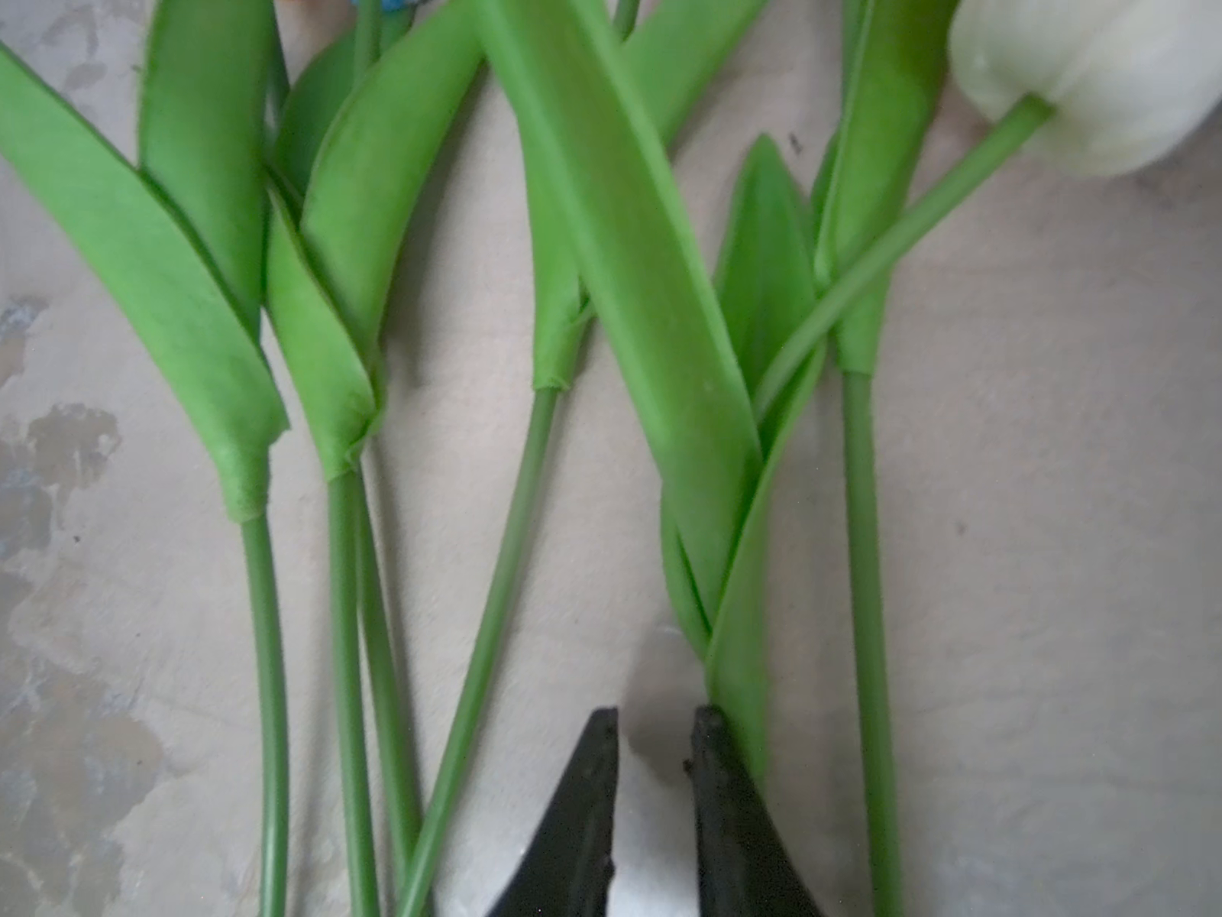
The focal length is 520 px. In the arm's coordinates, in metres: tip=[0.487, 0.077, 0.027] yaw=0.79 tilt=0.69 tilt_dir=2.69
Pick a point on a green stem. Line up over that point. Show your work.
Green stem: pixel (544, 403)
Spot straight below the gripper: (660, 734)
Offset right in the picture ~ -0.022 m
Offset up in the picture ~ 0.062 m
Picture right, in the arm's axes = (cos(yaw), sin(yaw)) = (cos(0.79), sin(0.79)) = (0.704, 0.710)
Picture up, in the arm's axes = (-sin(yaw), cos(yaw)) = (-0.710, 0.704)
Move = offset right * picture right + offset up * picture up = -0.022 * (0.704, 0.710) + 0.062 * (-0.710, 0.704) = (-0.060, 0.028) m
New position = tip + move = (0.487, 0.077) + (-0.060, 0.028) = (0.427, 0.105) m
Length of the move = sqrt((-0.060)**2 + 0.028**2) = 0.066 m
Lined up already (within 0.02 m)? 0.066 >= 0.02, so no
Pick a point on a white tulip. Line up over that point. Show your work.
White tulip: pixel (1135, 68)
Spot straight below the gripper: (660, 734)
Offset right in the picture ~ 0.072 m
Offset up in the picture ~ 0.089 m
Picture right, in the arm's axes = (cos(yaw), sin(yaw)) = (cos(0.79), sin(0.79)) = (0.704, 0.710)
Picture up, in the arm's axes = (-sin(yaw), cos(yaw)) = (-0.710, 0.704)
Move = offset right * picture right + offset up * picture up = 0.072 * (0.704, 0.710) + 0.089 * (-0.710, 0.704) = (-0.013, 0.114) m
New position = tip + move = (0.487, 0.077) + (-0.013, 0.114) = (0.474, 0.191) m
Length of the move = sqrt((-0.013)**2 + 0.114**2) = 0.115 m
Lined up already (within 0.02 m)? 0.115 >= 0.02, so no
